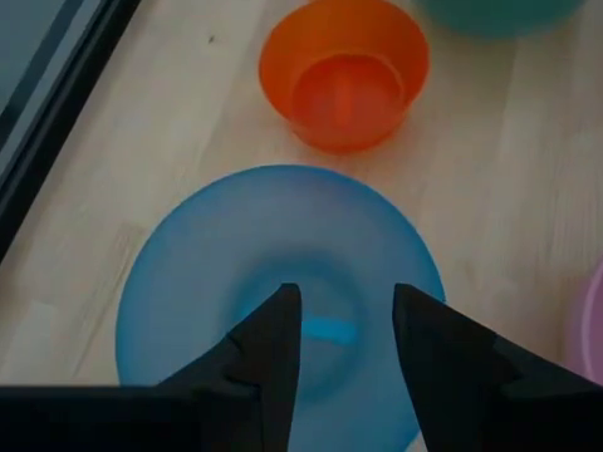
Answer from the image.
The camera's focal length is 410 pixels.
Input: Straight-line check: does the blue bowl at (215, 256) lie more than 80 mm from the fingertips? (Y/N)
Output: Y
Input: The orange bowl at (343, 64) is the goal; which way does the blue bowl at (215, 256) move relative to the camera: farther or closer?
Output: farther
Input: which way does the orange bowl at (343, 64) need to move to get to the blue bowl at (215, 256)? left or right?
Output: left
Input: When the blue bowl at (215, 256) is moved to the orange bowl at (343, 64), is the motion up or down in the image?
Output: up
